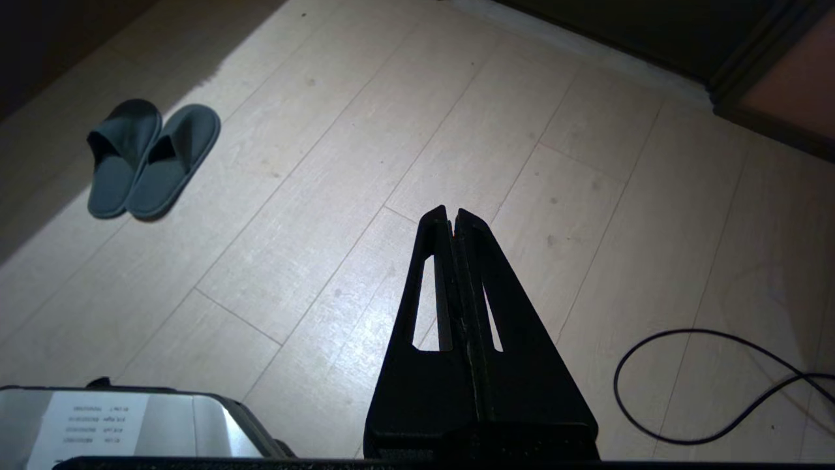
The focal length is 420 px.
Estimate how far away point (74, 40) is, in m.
0.978
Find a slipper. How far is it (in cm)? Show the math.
Pixel: (178, 152)
Opposite edges: (135, 216), (207, 107)
Apparent size = sqrt((207 - 135)^2 + (216 - 107)^2) = 131 px
Physical size ≈ 27.1 cm
Depth = focal length * physical size / apparent size = 420 * 27.1 / 131 = 86.9 cm
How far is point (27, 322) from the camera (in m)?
0.715
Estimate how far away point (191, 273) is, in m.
0.762
